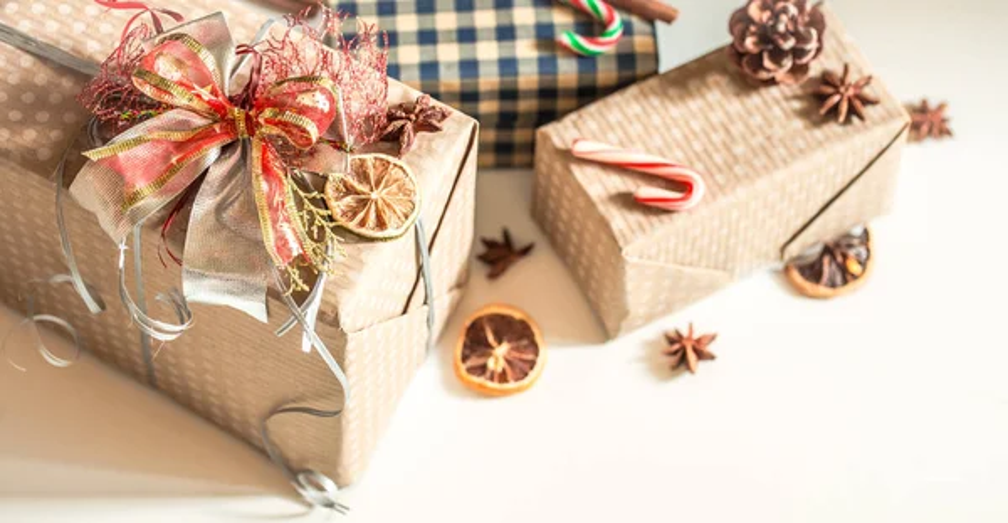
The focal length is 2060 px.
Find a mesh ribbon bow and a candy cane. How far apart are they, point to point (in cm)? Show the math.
Mesh ribbon bow: pixel (219, 160), depth: about 94.5 cm
Candy cane: pixel (647, 169), depth: about 108.6 cm
Difference in the image plane: about 20.7 cm
Depth difference = 108.6 - 94.5 = 14.1 cm
Distance = sqrt(difference in the image plane^2 + depth difference^2) = sqrt(20.7^2 + 14.1^2) = 25.0 cm
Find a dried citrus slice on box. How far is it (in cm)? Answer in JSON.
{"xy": [375, 197], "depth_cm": 96.2}
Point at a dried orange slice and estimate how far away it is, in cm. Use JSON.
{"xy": [499, 352], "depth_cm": 110.6}
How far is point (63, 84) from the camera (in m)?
0.992
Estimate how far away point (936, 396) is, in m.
1.114
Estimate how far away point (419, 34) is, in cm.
111.5
